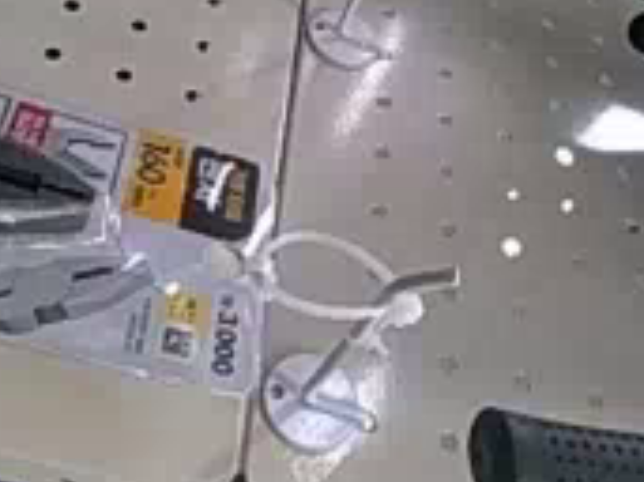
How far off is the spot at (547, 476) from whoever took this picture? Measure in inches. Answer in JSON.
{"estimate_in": 7.9}
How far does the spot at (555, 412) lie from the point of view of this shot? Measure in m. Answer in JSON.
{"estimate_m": 0.309}
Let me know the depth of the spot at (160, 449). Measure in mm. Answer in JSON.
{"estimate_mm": 247}
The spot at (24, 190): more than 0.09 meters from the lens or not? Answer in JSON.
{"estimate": true}
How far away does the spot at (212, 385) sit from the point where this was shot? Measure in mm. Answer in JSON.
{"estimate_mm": 181}
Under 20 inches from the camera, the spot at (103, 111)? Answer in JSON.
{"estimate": true}
